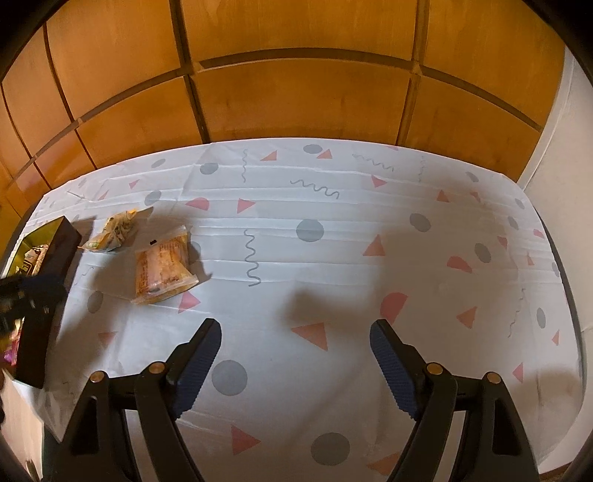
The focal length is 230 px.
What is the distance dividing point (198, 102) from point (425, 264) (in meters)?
0.453

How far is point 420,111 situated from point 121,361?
567 mm

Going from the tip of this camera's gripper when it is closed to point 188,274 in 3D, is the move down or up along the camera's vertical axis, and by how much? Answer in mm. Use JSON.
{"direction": "up", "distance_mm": 21}

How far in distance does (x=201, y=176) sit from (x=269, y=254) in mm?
184

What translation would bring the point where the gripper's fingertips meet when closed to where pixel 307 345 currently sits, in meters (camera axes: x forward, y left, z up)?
(0.055, -0.010, -0.037)

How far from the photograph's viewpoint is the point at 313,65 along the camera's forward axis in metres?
0.267

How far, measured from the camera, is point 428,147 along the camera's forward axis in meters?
0.361

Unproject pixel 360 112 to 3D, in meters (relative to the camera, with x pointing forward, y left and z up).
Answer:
(0.331, -0.116, 0.258)

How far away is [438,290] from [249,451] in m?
0.236

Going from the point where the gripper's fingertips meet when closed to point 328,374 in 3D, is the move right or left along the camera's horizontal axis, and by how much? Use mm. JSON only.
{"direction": "right", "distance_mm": 27}

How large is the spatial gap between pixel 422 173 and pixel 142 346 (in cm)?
44.6

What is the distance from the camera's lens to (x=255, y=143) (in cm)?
36.0

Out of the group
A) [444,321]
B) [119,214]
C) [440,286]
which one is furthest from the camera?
[119,214]

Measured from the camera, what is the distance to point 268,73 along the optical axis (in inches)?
11.13

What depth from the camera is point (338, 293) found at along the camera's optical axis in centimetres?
21.1

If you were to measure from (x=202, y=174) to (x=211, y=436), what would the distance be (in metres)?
0.338

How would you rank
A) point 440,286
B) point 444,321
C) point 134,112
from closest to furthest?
point 444,321 < point 440,286 < point 134,112

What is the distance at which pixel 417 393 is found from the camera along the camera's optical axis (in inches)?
2.39

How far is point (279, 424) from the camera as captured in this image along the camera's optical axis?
0.146 metres

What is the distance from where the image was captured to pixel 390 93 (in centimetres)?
28.9

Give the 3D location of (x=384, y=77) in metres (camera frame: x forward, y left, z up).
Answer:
(0.267, -0.148, 0.299)

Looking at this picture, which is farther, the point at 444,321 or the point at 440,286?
the point at 440,286

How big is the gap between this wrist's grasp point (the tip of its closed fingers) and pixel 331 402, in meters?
0.088

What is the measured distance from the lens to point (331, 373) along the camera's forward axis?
0.170 m

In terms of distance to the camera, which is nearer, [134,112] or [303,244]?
[303,244]

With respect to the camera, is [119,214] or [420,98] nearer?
[119,214]

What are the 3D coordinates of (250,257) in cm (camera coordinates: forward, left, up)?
(23.4, 4.6, 0.1)
